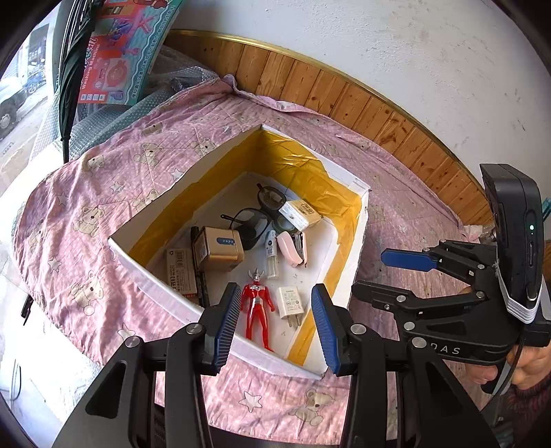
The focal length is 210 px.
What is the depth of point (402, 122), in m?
0.56
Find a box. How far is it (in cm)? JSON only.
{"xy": [220, 184], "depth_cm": 33.9}
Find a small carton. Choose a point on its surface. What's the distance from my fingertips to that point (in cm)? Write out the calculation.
Where the fingertips would meet: at (275, 288), depth ≈ 13.1 cm
Small carton: at (299, 212), depth ≈ 34.4 cm
Forward = object depth - fingertip depth = 34.4 - 13.1 = 21.3 cm
Right of the fingertips ≈ 4.0 cm
Down from the fingertips ≈ -6.9 cm
Total distance = √(forward² + right² + down²) = √(21.3² + 4.0² + (-6.9)²) = 22.7 cm
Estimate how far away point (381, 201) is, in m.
0.53
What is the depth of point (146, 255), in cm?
22.8
